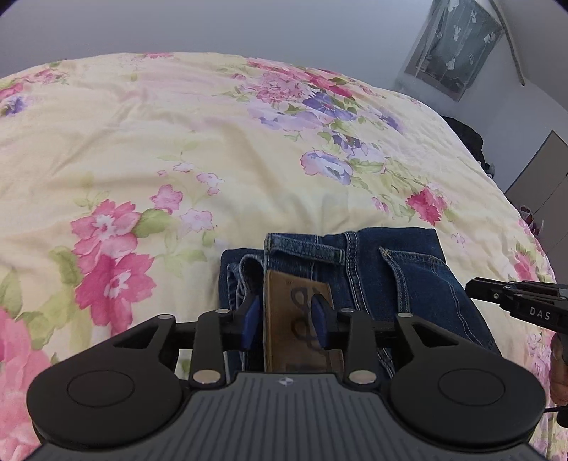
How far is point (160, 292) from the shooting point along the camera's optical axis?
0.186 meters

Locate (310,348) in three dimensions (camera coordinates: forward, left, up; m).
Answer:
(0.145, -0.015, -0.065)

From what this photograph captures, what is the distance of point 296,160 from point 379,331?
26.5cm

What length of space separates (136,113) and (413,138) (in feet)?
1.882

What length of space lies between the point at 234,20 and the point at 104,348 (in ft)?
5.824

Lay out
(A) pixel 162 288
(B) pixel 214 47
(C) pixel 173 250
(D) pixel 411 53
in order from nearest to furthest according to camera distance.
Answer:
1. (A) pixel 162 288
2. (C) pixel 173 250
3. (B) pixel 214 47
4. (D) pixel 411 53

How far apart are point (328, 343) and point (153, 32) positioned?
1.828 metres

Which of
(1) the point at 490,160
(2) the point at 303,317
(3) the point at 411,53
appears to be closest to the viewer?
(2) the point at 303,317

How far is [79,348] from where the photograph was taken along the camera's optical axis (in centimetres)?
13.5

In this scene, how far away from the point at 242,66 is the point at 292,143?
318 mm

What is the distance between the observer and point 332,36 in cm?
138.3

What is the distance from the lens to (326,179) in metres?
0.314

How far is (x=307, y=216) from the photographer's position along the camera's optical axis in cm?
27.2

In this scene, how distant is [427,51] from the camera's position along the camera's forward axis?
1.507 m

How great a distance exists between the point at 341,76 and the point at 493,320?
0.725 meters

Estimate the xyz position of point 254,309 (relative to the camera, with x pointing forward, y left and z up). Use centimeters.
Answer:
(12.2, 1.4, -3.4)

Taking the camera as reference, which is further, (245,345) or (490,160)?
(490,160)

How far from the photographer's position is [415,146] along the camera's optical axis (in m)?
0.476

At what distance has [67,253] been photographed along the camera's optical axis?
0.560ft

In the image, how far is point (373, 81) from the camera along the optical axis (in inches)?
67.80

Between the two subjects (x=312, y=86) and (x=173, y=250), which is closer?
(x=173, y=250)

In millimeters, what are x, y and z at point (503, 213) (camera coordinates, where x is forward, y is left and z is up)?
(461, -511, 56)

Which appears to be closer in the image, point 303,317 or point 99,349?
point 99,349
